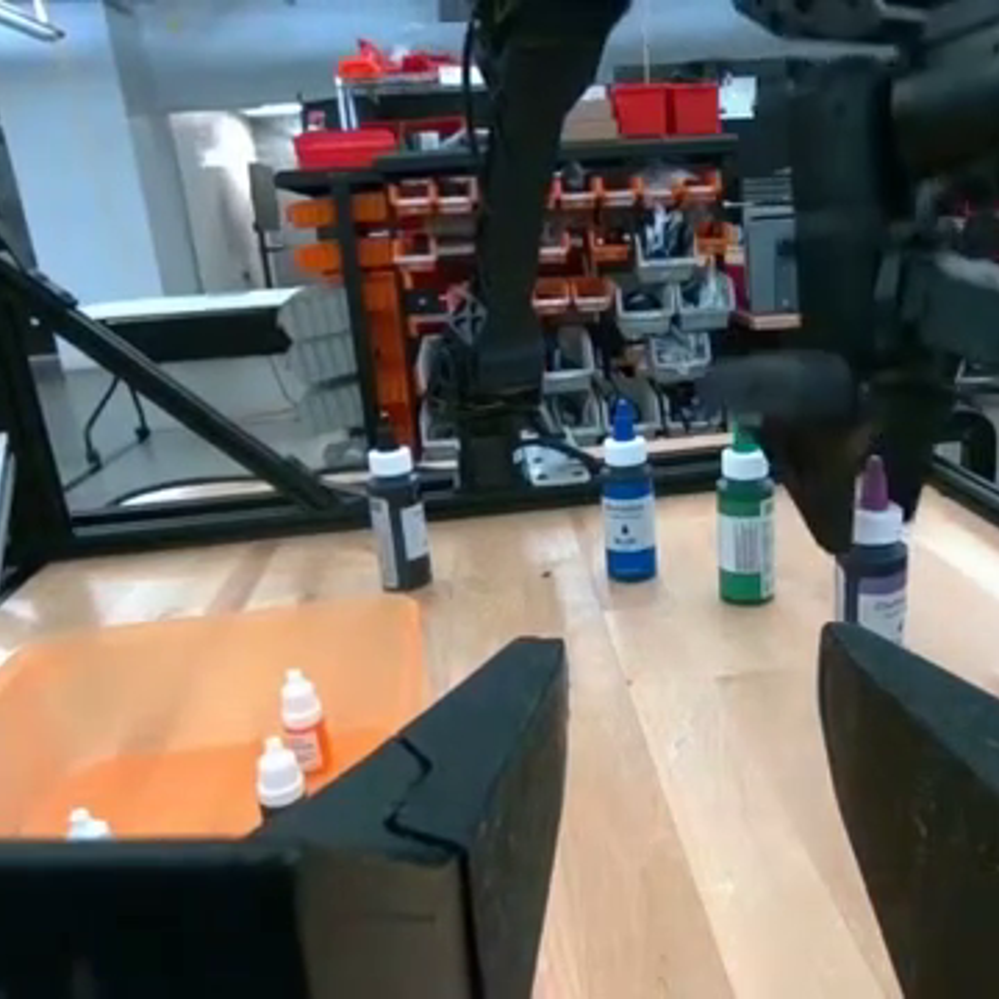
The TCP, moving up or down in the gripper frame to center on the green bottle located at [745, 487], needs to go 12.0 cm down.
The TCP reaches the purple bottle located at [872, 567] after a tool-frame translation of 11.4 cm to the right, 12.3 cm down and 29.6 cm forward.
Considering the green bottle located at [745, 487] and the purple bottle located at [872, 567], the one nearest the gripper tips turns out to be the purple bottle.
